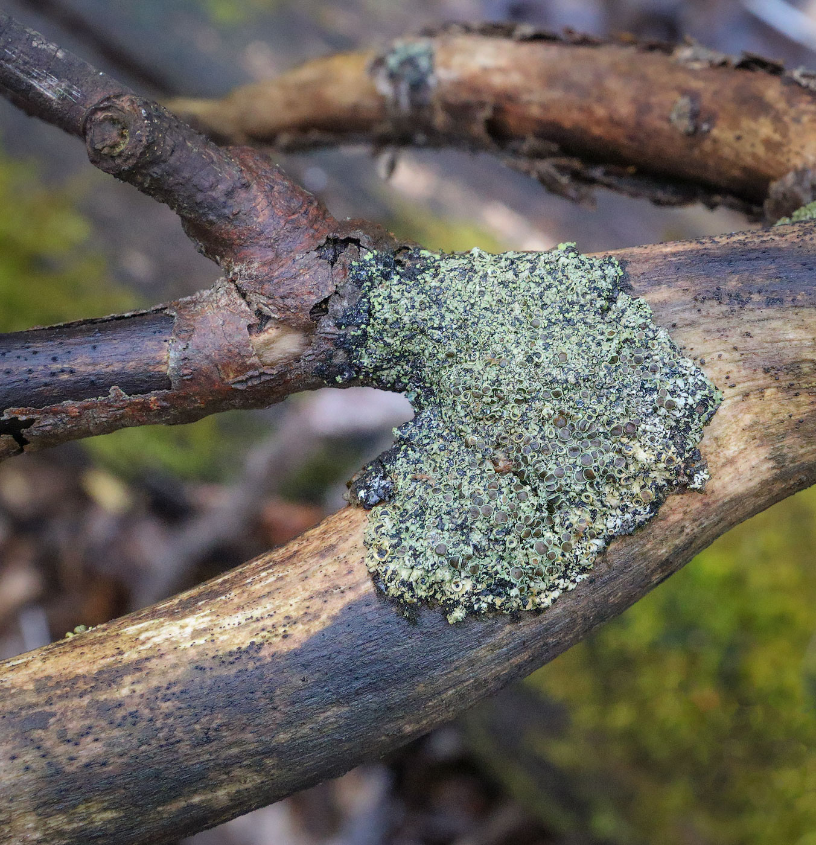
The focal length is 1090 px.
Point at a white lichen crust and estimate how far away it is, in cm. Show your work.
Position in the image: (517, 422)
Opposite edges: (471, 612), (560, 247)
Size in the image = √((560 − 471)² + (612 − 247)²) = 376 px
Real size ≈ 3.2 cm
Depth = focal length × real size ÷ size in the image = 1090 × 3.2 ÷ 376 = 9.3 cm
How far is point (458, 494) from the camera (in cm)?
9.1
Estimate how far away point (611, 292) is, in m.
0.097
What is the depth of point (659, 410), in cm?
9.2
